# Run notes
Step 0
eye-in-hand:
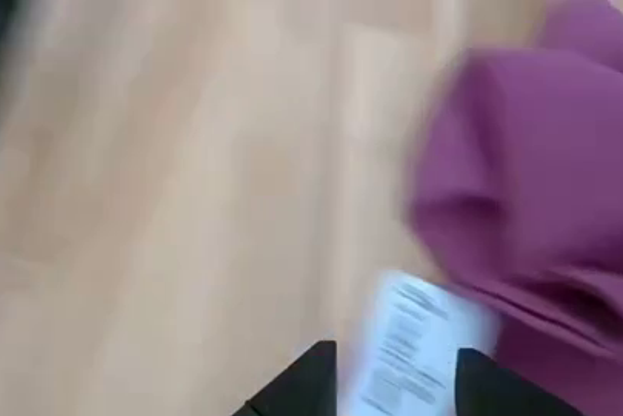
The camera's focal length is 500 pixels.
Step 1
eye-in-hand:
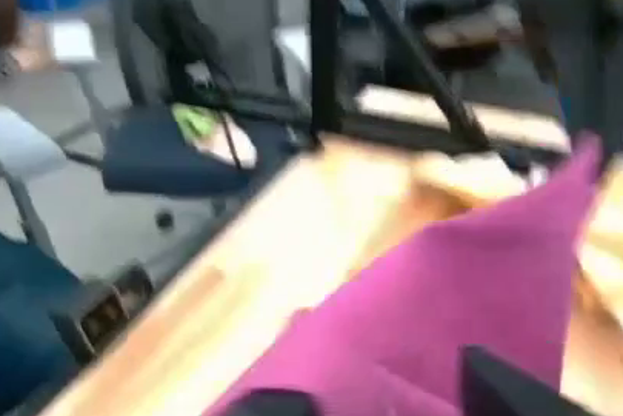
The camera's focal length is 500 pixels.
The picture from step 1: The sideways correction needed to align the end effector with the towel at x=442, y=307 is 1.6 cm right.
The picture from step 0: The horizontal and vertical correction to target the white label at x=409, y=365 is 1.0 cm right and 3.3 cm down.
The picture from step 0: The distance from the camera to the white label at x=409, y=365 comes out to 17.1 cm.
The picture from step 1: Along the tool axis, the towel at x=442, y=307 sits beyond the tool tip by 3.6 cm.
